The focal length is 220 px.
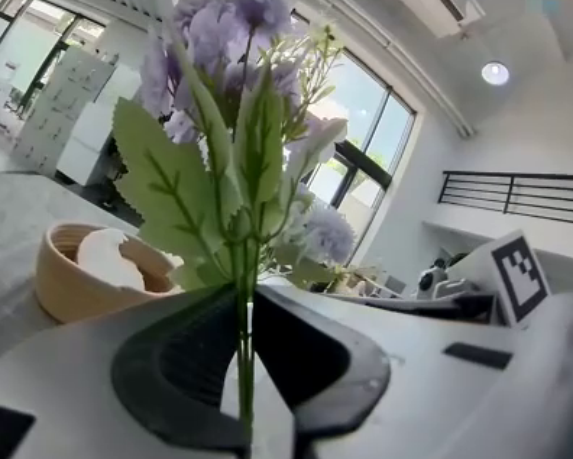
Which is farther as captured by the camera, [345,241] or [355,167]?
[355,167]

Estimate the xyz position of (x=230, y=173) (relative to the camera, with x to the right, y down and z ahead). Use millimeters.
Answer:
(-25, -26, 96)

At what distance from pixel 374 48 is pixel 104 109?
190.69 inches

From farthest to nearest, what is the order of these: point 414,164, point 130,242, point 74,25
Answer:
point 414,164 → point 74,25 → point 130,242

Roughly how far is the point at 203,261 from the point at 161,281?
11.73 inches

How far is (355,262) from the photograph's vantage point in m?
4.487

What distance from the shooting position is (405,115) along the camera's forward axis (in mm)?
4397

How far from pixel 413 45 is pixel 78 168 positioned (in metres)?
6.131

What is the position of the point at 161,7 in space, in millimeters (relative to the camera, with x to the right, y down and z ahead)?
(-1325, -2462, 1392)

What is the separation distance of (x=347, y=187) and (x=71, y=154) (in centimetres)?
458.0

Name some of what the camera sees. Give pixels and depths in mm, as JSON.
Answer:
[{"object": "wooden bowl", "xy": [70, 293], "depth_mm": 183}]

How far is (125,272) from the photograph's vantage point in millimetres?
265

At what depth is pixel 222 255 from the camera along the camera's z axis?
0.357 ft

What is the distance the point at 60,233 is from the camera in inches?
8.25

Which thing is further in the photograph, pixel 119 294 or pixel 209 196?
pixel 119 294

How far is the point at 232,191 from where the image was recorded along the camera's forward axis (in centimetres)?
9.9

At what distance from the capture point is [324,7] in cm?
279.0

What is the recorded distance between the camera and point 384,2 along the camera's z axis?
2.697 metres
